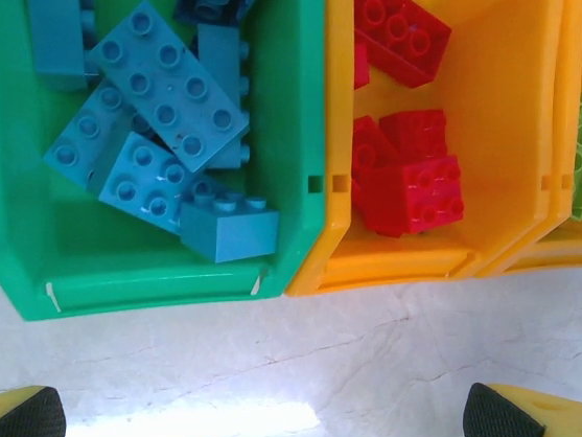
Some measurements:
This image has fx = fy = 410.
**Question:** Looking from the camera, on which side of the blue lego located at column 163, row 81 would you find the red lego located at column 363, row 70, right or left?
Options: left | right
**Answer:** right

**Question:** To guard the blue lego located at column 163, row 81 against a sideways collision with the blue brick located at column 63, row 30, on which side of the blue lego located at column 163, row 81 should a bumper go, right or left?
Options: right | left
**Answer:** left

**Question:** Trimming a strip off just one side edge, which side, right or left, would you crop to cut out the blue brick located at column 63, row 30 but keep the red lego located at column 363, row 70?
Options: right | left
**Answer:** left

